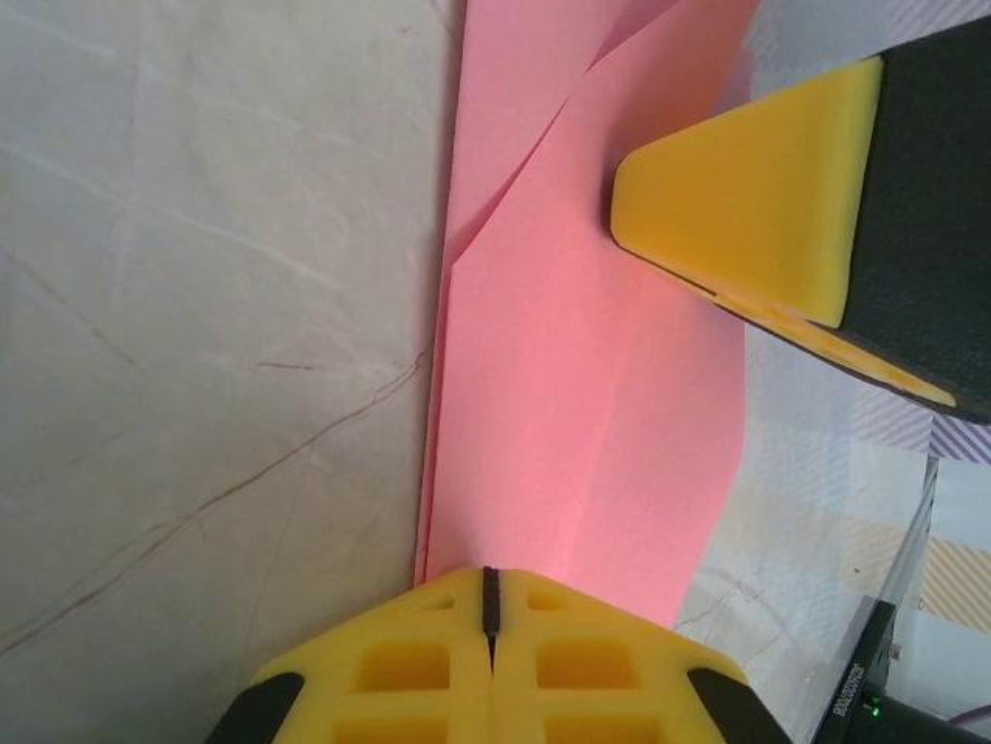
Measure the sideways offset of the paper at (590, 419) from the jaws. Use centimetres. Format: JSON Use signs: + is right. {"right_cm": 1.8}
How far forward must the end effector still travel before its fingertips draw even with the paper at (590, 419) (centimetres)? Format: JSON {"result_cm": 2.9}
